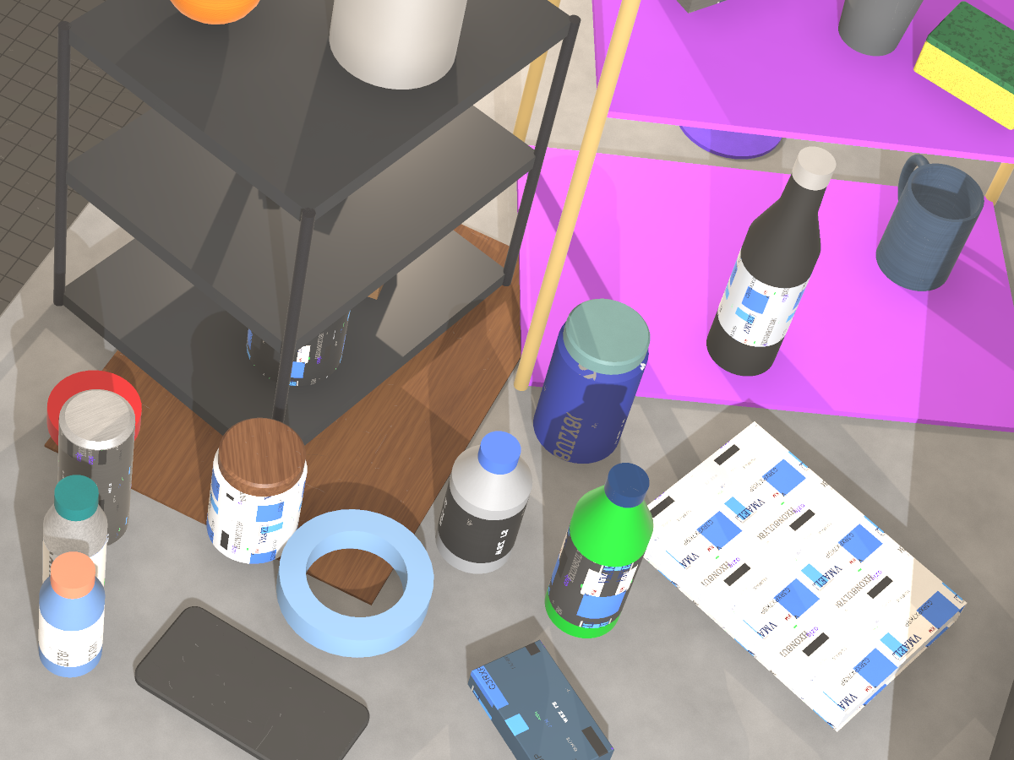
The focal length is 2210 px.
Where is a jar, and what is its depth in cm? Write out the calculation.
Pixel: (591, 381)
Opposite edges: (548, 366), (635, 395)
Size in the image = √((635 - 548)² + (395 - 366)²) = 92 px
True size ≈ 7.0 cm
Depth = focal length × true size / size in the image = 2210 × 7.0 / 92 = 168.2 cm
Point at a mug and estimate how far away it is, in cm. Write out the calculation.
Pixel: (929, 224)
Opposite edges: (905, 288), (950, 167)
Size in the image = √((950 - 905)² + (288 - 167)²) = 129 px
True size ≈ 11.2 cm
Depth = focal length × true size / size in the image = 2210 × 11.2 / 129 = 191.9 cm
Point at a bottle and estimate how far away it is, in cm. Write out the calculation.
Pixel: (601, 554)
Opposite edges: (565, 536), (640, 562)
Size in the image = √((640 - 565)² + (562 - 536)²) = 79 px
True size ≈ 5.7 cm
Depth = focal length × true size / size in the image = 2210 × 5.7 / 79 = 159.5 cm
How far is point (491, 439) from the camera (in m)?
1.615
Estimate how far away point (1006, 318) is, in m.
1.941
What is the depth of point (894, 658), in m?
1.673
